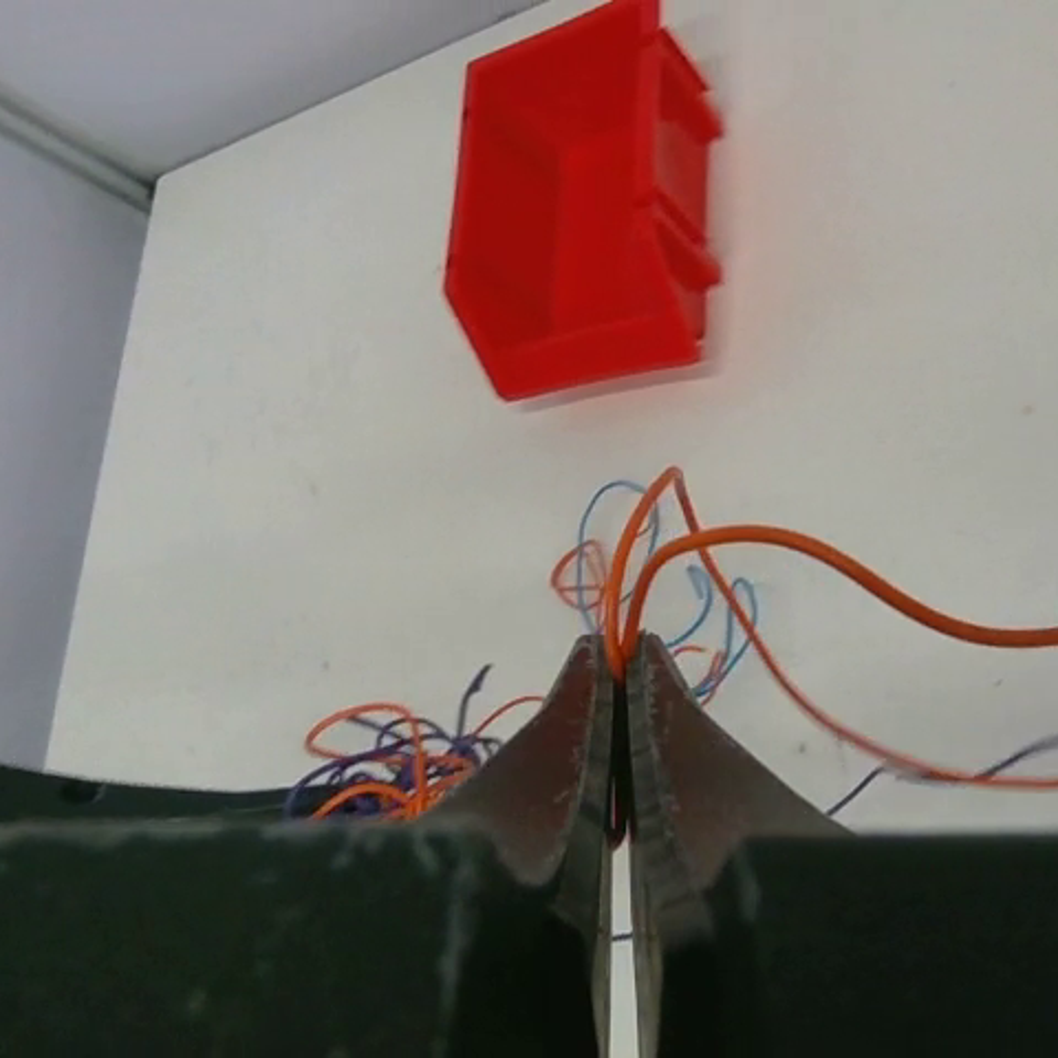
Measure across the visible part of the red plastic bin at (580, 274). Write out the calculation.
Real span ≈ 12.9 cm
Edge pixels: (456, 198), (707, 202)
Span in pixels = √((707 − 456)² + (202 − 198)²) = 251 px
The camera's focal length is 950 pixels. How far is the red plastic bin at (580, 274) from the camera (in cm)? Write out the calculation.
Depth = focal length × real span ÷ span in pixels = 950 × 12.9 ÷ 251 = 48.8 cm
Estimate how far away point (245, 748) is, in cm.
59.0
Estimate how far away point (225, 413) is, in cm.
68.5
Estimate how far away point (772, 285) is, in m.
0.473
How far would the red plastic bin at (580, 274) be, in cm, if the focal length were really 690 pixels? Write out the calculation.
Depth = focal length × real span ÷ span in pixels = 690 × 12.9 ÷ 251 = 35.5 cm
